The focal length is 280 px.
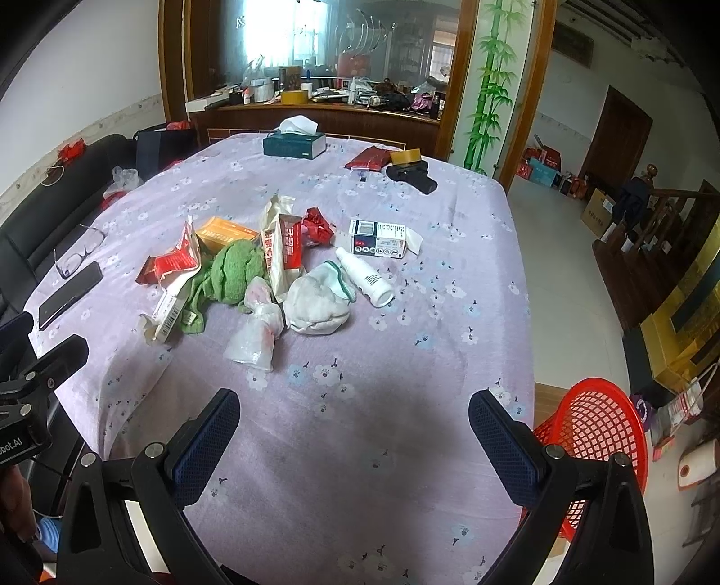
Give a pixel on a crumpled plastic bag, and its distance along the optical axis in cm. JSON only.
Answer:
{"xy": [254, 337], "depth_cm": 22.8}

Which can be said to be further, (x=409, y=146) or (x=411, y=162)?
(x=409, y=146)

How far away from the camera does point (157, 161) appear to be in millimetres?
901

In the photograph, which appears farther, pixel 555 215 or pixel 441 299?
pixel 555 215

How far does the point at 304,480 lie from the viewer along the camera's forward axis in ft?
0.618

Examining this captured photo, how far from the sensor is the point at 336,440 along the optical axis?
214 millimetres

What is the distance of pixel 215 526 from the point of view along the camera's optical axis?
0.148m

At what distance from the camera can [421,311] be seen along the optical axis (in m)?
0.311

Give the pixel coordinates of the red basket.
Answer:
(593, 432)

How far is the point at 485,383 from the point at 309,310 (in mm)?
189

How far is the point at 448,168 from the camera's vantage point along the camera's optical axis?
63.1 centimetres

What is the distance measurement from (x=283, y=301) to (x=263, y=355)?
0.235 ft

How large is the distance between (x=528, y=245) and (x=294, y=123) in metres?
1.960

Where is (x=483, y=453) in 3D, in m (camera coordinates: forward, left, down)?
(0.203, -0.115, 0.127)

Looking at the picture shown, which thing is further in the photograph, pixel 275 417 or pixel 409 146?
pixel 409 146

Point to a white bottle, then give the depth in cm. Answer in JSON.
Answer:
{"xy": [364, 276], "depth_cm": 30.7}

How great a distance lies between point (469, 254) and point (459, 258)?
0.024m

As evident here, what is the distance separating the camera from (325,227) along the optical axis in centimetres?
34.8

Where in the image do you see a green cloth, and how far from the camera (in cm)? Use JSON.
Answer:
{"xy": [233, 271], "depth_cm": 26.7}

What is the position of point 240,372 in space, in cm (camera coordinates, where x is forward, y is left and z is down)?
(24.9, 11.1, 6.0)

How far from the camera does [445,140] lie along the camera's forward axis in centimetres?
78.2
